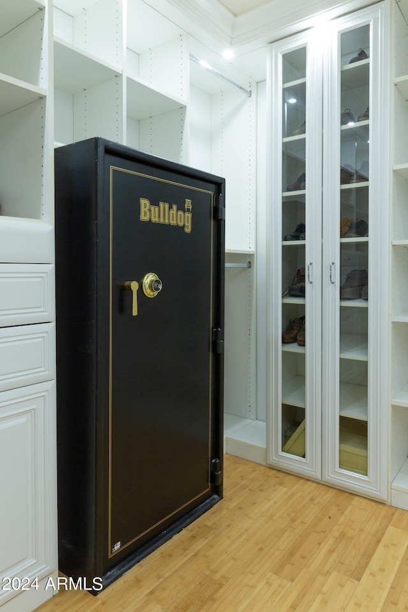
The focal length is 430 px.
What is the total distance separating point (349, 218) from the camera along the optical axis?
2215mm

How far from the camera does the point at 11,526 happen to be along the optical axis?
4.64 ft

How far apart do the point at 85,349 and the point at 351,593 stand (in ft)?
4.28

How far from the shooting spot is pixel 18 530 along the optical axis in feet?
4.71

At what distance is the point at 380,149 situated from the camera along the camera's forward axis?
2.08 meters

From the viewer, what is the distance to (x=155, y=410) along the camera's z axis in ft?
5.87

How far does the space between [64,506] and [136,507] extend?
276 mm

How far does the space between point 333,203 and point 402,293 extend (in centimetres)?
59

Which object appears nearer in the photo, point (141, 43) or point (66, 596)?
point (66, 596)

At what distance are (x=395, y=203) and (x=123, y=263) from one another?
1.37 m

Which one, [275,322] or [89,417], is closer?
[89,417]

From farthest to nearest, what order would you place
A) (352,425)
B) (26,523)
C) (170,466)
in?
(352,425), (170,466), (26,523)

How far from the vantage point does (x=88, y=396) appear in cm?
156

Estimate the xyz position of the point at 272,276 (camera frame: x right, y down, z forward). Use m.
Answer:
(0.39, -0.17, 2.46)

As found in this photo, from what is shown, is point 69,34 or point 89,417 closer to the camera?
point 89,417

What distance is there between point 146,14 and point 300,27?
0.80m

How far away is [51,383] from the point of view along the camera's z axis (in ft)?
5.03

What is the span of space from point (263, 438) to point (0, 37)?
2418 mm

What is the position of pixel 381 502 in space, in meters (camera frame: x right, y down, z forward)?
(0.89, 0.98, 2.18)

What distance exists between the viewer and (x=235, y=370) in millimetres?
3164

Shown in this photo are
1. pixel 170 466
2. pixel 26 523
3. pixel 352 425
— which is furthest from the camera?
pixel 352 425

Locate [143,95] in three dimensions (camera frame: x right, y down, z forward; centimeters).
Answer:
(-30, -103, 213)

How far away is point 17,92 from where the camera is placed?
1439mm
